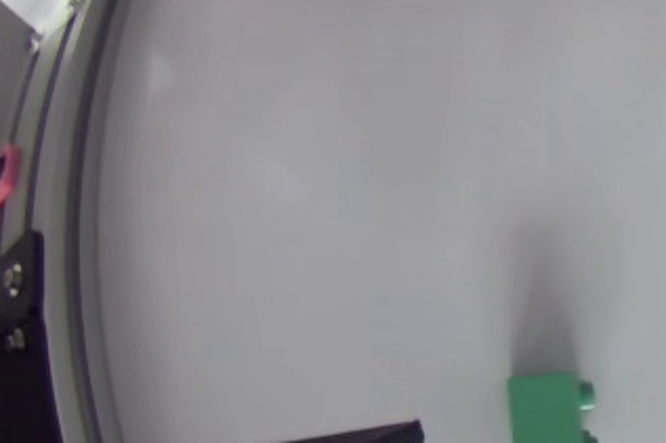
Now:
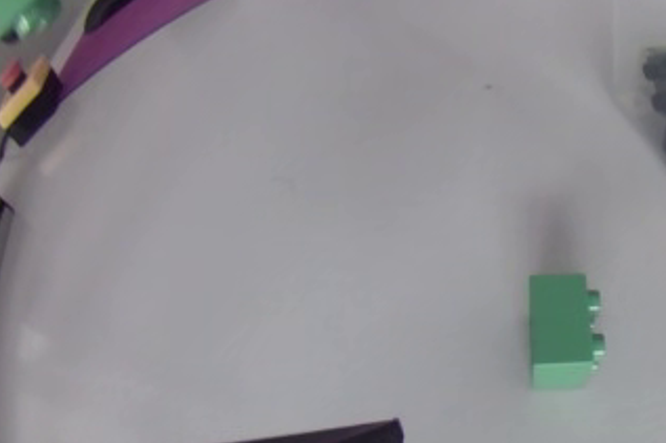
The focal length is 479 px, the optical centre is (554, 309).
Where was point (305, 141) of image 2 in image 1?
out of view
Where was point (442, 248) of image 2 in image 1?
out of view
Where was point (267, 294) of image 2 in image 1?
out of view
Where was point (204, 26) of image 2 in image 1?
out of view
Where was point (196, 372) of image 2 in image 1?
[573, 15]
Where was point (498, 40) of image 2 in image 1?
out of view
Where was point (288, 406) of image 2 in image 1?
out of view
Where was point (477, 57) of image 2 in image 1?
out of view
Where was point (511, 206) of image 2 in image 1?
out of view
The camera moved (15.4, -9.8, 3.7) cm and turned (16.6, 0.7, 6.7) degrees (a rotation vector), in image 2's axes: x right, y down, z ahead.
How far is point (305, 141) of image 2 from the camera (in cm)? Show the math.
Match in image 1: out of view, so can't triangulate
Estimated depth ≈ 22.3 cm
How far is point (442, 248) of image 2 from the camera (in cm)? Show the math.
Match in image 1: out of view, so can't triangulate
Estimated depth ≈ 19.8 cm
